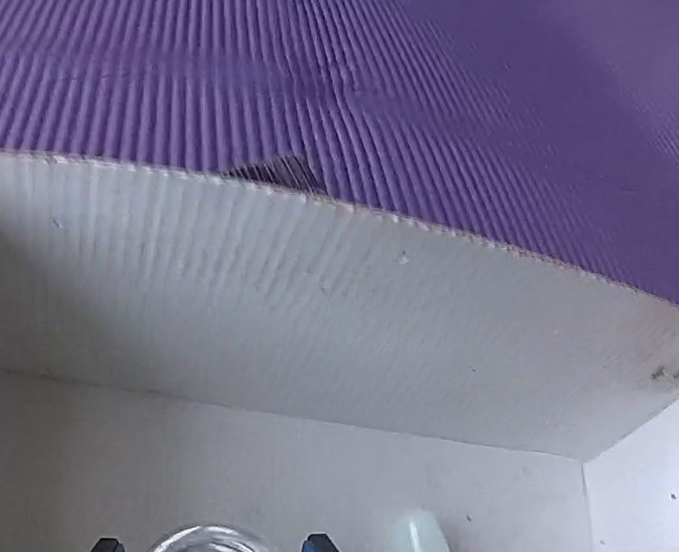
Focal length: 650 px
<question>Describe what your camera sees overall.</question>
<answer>A purple ridged surface fills the top of the view, above a plain whitish panel that looks like the side of a box or shelf. Below it is a pale surface, with a clear rounded object and a pale, rounded-tipped object partly in view at the bottom edge. Two dark gripper tips also show at the bottom.</answer>
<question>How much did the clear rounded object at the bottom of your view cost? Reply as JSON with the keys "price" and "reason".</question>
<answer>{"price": null, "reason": "The photo shows no price, so I can't tell what it cost."}</answer>
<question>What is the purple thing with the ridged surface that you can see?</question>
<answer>It looks like a ribbed sheet or mat, with a small dark patch at its edge.</answer>
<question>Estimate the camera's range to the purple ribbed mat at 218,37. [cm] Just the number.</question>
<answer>45.4</answer>
